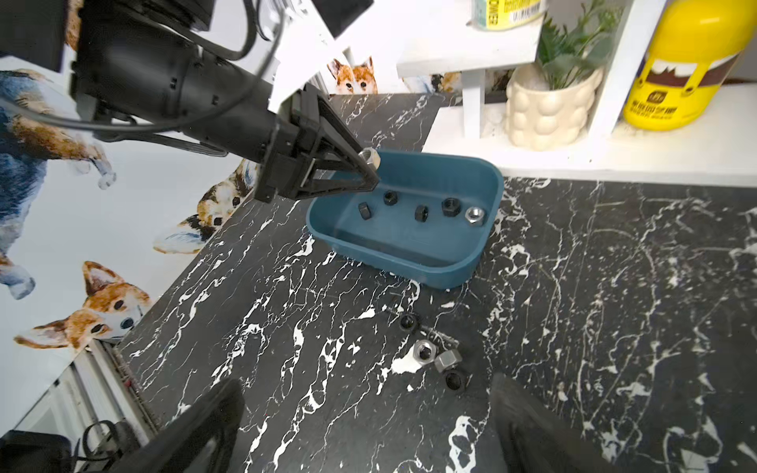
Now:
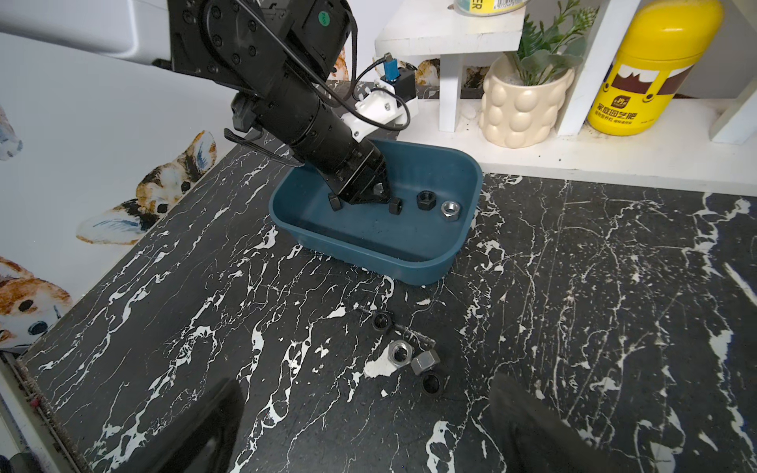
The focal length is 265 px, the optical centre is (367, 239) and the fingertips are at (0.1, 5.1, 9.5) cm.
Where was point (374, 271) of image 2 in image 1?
[401, 275]
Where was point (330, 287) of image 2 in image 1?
[360, 290]
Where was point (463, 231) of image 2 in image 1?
[483, 236]
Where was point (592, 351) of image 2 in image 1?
[620, 355]
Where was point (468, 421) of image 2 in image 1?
[490, 418]
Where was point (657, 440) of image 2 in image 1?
[690, 447]
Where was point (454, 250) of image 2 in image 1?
[475, 255]
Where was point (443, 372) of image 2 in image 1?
[465, 370]
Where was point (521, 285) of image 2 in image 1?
[546, 289]
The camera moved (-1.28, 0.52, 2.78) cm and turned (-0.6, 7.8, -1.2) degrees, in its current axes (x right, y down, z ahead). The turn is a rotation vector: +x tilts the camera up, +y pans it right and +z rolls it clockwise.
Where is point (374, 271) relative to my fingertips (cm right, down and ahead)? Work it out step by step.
In image 1: (401, 275)
Lens distortion: small
Corrected for the turn = (401, 275) rotated by (0.6, -7.8, 1.2) degrees = (364, 272)
Shift in x = 364 - 374 = -10 px
Pixels from centre = 364 - 367 = -3 px
Depth = (focal length · move right - pixels from centre · move ahead) / shift = (265 · (-1.28) - (-3) · 2.78) / (-10) = (-339.2 - (-8.34)) / (-10) = -330.86 / (-10) = 33.1 cm
Right of the camera ≈ 0.9 cm
Down from the camera ≈ 3.7 cm
From the fingertips = (right, down, depth) - fingertips = (0.9, 3.7, 33.1) - (0.1, 5.1, 9.5) = (0.8, -1.4, 23.6) cm
Would the fingertips close on that exact spot? no
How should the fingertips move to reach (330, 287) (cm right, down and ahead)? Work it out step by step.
In image 1: (360, 290)
Lens distortion: small
Corrected for the turn = (360, 290) rotated by (0.6, -7.8, 1.2) degrees = (323, 287)
Shift in x = 323 - 330 = -7 px, too small to triangulate
Estimated depth ≈ 33.1 cm
Right of the camera ≈ -4.7 cm
Down from the camera ≈ 5.6 cm
From the fingertips = (right, down, depth) - fingertips = (-4.7, 5.6, 33.1) - (0.1, 5.1, 9.5) = (-4.8, 0.5, 23.6) cm
Would the fingertips close on that exact spot? no
